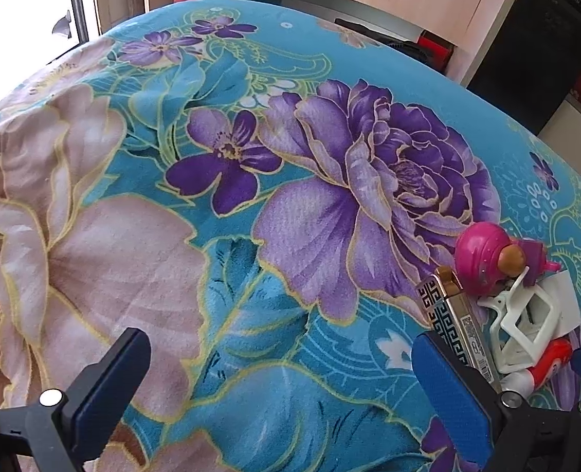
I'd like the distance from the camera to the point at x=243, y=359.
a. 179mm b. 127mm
b
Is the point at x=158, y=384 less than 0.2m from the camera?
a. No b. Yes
b
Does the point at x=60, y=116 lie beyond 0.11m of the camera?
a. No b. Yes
b
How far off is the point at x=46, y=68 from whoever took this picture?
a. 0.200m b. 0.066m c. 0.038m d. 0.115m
a
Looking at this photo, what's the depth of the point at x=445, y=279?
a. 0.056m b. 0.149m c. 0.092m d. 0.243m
b
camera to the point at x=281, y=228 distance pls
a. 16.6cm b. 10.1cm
a
